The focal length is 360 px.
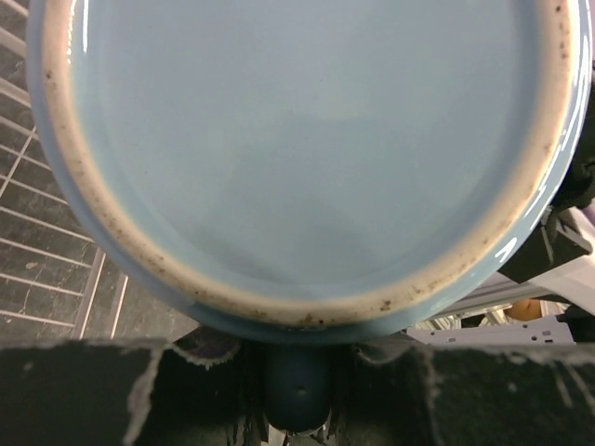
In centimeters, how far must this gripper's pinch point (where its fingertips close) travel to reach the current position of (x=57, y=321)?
29.3

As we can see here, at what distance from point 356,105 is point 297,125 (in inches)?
0.52

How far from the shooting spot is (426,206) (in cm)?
7.1

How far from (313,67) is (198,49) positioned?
0.083ft

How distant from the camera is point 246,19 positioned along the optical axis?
0.08 metres

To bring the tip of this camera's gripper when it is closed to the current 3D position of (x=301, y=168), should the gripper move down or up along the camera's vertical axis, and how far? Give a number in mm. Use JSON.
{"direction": "up", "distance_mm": 30}

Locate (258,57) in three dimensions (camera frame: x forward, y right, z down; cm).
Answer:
(7.8, -1.0, -3.6)

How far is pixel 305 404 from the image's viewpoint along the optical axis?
84 millimetres

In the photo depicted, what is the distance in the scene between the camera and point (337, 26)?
0.252 ft

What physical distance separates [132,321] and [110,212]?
351 millimetres

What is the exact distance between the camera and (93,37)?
0.08 metres

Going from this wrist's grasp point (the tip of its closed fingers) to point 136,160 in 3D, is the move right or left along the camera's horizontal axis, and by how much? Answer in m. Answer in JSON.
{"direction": "left", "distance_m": 0.034}

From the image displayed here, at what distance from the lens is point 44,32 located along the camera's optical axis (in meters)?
0.07

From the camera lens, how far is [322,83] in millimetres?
77

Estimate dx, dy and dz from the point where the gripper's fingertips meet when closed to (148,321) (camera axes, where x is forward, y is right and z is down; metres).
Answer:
(0.242, -0.166, 0.088)

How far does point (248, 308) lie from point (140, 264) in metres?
0.02

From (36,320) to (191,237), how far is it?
1.083 feet

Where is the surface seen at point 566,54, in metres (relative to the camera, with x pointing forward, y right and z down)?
(0.067, 0.050, -0.032)

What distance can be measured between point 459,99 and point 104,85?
0.248 ft

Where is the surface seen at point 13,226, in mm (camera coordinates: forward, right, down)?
(328, -265, 4)

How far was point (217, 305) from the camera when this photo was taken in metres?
0.07

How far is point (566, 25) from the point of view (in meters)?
0.07
